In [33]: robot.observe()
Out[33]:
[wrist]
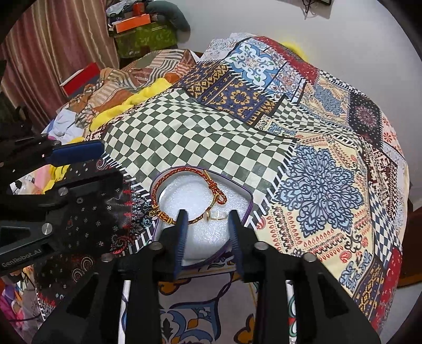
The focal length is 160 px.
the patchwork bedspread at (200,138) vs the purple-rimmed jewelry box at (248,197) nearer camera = The purple-rimmed jewelry box.
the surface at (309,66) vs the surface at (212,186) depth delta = 24.6 cm.
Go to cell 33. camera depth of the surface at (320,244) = 12.6 cm.
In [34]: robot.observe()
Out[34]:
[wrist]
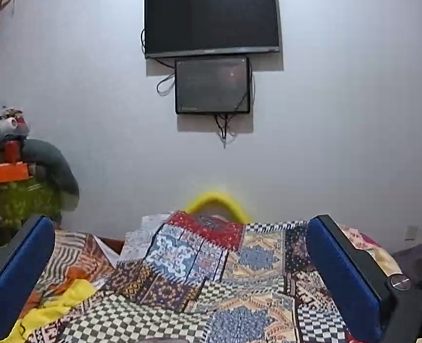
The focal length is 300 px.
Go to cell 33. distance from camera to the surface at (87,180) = 8.8 cm.
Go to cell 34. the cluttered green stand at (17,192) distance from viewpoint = 143.8 cm.
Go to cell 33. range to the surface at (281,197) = 16.9 cm.
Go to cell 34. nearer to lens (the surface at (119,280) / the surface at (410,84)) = The surface at (119,280).
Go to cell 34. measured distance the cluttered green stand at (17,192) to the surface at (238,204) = 125.4 cm.
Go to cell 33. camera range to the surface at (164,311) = 9.9 cm.
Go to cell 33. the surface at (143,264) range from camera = 6.3 cm.
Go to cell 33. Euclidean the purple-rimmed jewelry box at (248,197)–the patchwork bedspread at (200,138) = 10.9 cm.
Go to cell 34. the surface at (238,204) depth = 166.8 cm.
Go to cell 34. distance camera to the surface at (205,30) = 143.5 cm.
